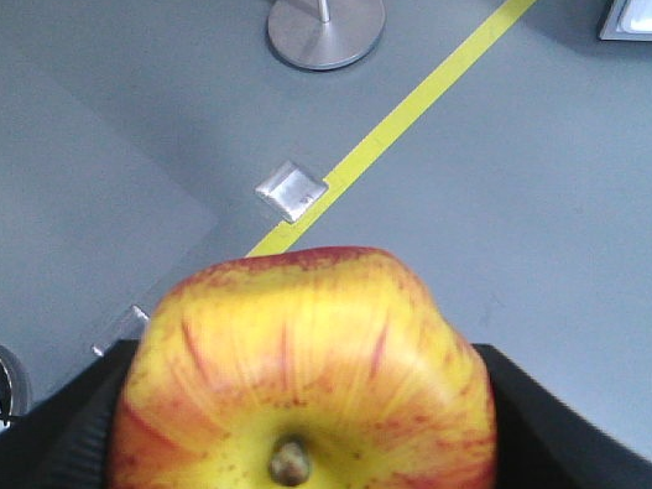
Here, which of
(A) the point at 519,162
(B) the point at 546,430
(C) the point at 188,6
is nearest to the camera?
(B) the point at 546,430

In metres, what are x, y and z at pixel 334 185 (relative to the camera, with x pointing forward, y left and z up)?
(1.284, -0.020, 0.126)

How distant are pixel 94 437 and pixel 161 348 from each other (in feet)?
0.05

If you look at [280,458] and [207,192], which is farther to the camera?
[207,192]

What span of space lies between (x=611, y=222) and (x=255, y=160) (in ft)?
2.39

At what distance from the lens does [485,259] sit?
1.18 m

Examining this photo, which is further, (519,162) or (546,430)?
(519,162)

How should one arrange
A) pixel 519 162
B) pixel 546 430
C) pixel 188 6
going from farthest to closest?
pixel 188 6, pixel 519 162, pixel 546 430

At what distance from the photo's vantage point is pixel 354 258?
0.362 feet

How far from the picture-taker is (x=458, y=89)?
1355 mm

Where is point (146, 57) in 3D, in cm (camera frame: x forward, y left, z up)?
(150.1, 44.4, 46.5)

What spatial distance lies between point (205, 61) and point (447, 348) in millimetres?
1484

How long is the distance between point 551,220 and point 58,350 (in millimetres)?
994

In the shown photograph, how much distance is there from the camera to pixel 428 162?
1284 mm

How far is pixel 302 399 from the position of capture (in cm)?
9.5

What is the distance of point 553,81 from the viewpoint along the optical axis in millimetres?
1336

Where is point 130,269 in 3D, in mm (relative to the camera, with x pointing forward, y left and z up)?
(1253, 402, -51)

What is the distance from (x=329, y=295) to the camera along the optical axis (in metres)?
0.10

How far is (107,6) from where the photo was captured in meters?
1.60

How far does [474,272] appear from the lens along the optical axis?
1.17 m

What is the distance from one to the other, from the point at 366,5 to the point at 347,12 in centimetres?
5.0

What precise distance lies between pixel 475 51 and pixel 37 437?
144.3cm

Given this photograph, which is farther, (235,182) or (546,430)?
(235,182)
